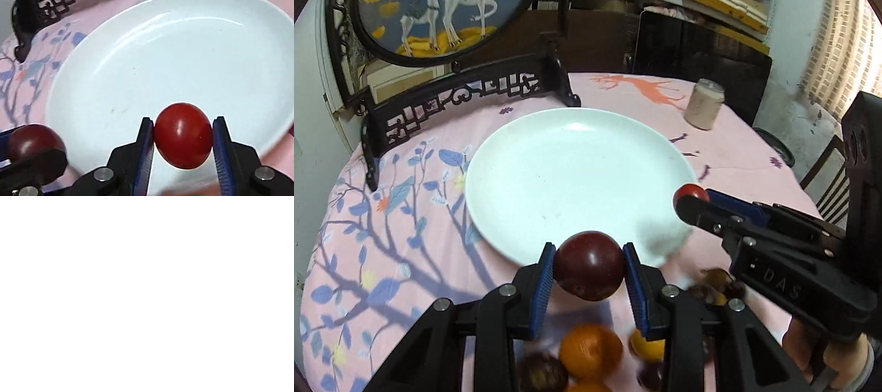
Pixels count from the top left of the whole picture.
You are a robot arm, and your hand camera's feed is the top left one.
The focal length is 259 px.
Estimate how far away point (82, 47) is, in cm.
30.0
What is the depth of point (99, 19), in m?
0.41
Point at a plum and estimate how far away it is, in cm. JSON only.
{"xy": [33, 142], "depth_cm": 12.7}
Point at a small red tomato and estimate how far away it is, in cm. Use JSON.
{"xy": [183, 140], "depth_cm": 11.3}
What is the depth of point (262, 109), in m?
0.20
